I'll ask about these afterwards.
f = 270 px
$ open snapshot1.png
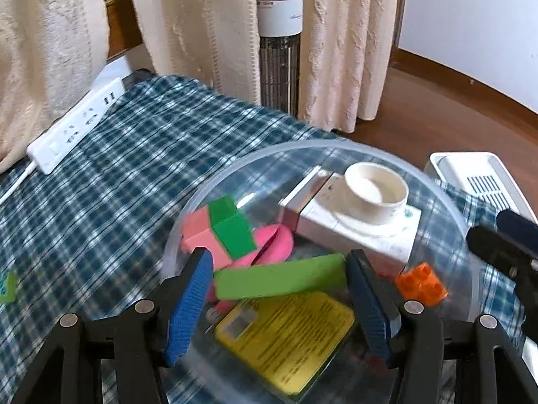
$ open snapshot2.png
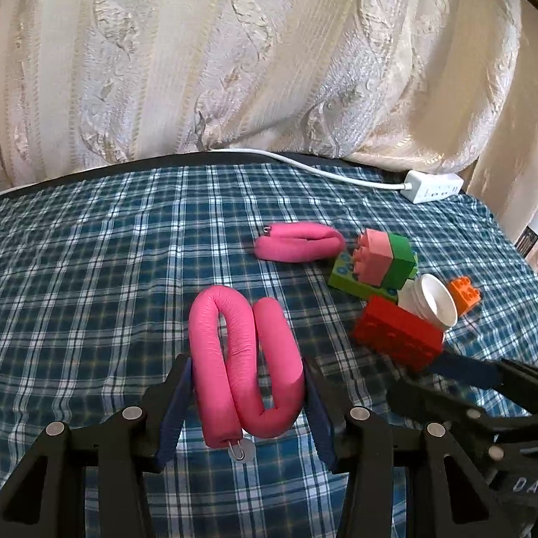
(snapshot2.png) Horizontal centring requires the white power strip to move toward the left.
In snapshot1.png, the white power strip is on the left.
